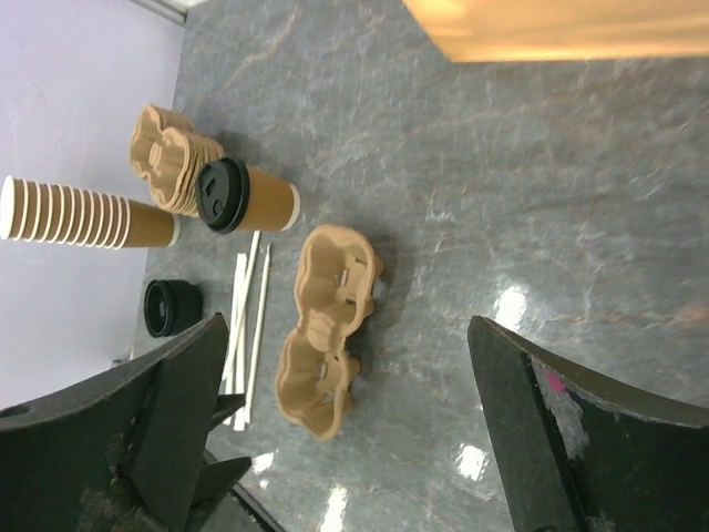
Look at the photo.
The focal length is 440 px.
the brown pulp cup carrier @ (340, 266) left/right from fingers: Left 0.4 inches
the brown pulp cup carrier @ (340, 266) offset from the fingertips along pointing direction: 9.1 inches
